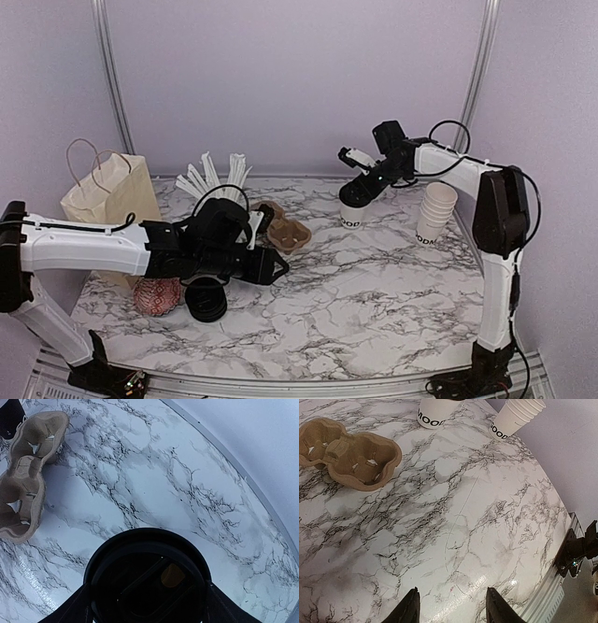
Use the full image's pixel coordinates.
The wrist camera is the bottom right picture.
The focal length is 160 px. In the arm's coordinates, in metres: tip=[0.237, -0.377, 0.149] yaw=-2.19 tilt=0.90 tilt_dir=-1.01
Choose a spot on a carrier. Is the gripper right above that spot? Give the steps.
Carrier: at (350, 452)
Going straight down, the gripper lands at: (412, 583)
Gap right in the picture ≈ -0.127 m
Gap up in the picture ≈ 0.183 m
Picture right, in the arm's axes = (cos(yaw), sin(yaw)) = (cos(-2.19), sin(-2.19)) = (-0.580, -0.814)
Picture up, in the arm's axes = (-sin(yaw), cos(yaw)) = (0.814, -0.580)
Move = gap right · picture right + gap up · picture up = -0.127 · (-0.580, -0.814) + 0.183 · (0.814, -0.580) = (0.223, -0.003) m
Goal = tip + move = (0.237, -0.377) + (0.223, -0.003) = (0.460, -0.380) m
Length of the move = √(0.223² + (-0.003)²) = 0.223 m
Lined up (within 0.02 m)? 0.223 ≥ 0.02, so no
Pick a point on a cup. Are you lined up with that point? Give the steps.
Cup: at (435, 412)
Going straight down, the gripper lands at: (412, 583)
Gap right in the picture ≈ 0.004 m
Gap up in the picture ≈ 0.322 m
Picture right, in the arm's axes = (cos(yaw), sin(yaw)) = (cos(-2.19), sin(-2.19)) = (-0.580, -0.814)
Picture up, in the arm's axes = (-sin(yaw), cos(yaw)) = (0.814, -0.580)
Move = gap right · picture right + gap up · picture up = 0.004 · (-0.580, -0.814) + 0.322 · (0.814, -0.580) = (0.260, -0.190) m
Goal = tip + move = (0.237, -0.377) + (0.260, -0.190) = (0.497, -0.567) m
Length of the move = √(0.260² + (-0.190)²) = 0.322 m
Lined up (within 0.02 m)? 0.322 ≥ 0.02, so no
